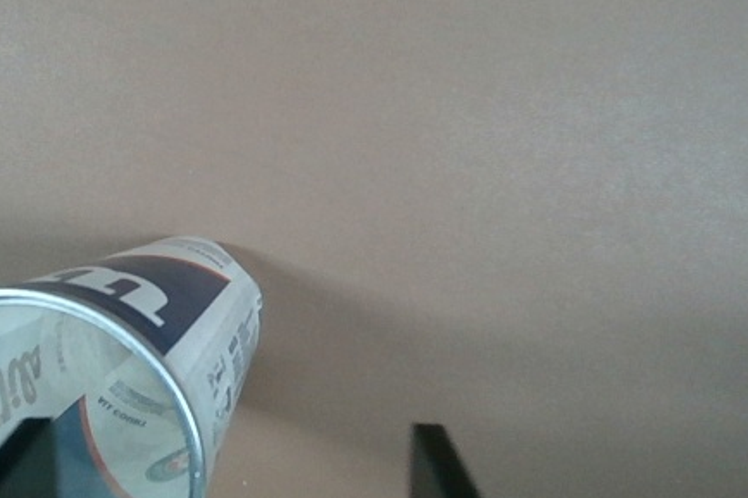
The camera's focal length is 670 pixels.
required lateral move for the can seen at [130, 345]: left
